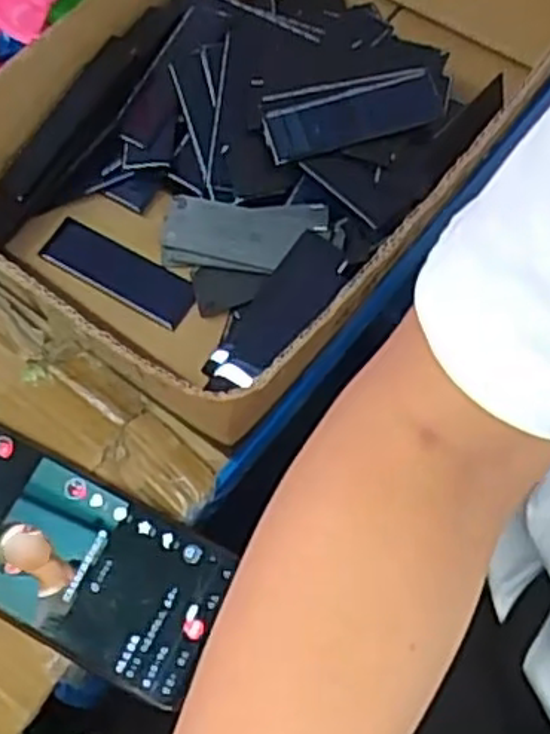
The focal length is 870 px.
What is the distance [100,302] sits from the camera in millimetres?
468

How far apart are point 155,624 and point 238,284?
178mm

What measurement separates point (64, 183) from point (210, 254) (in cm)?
9.6

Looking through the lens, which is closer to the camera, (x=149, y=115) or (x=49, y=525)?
(x=49, y=525)

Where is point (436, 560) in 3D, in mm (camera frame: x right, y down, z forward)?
(52, 63, 291)

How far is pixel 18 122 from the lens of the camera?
47.7 cm

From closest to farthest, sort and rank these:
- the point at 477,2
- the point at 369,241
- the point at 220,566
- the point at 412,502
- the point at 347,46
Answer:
the point at 412,502 < the point at 220,566 < the point at 369,241 < the point at 347,46 < the point at 477,2

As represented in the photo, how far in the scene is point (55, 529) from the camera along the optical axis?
16.20 inches

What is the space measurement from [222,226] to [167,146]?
0.058 m

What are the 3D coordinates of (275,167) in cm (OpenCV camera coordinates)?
(0.0, -10.9, 47.1)

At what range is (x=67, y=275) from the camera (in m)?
0.473

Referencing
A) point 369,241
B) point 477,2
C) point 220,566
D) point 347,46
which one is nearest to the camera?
point 220,566

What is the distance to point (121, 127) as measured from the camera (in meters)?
0.492

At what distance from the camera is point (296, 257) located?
0.451m

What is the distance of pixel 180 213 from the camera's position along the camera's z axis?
1.568ft

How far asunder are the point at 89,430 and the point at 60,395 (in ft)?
0.088

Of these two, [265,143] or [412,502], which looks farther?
[265,143]

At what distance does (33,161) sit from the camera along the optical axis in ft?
1.581

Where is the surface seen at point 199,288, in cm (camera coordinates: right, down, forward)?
(-4.1, -4.2, 46.8)

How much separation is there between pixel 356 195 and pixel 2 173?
0.199 meters

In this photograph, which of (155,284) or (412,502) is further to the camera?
(155,284)

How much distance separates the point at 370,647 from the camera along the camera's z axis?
277mm

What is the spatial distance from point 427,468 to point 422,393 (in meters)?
0.025
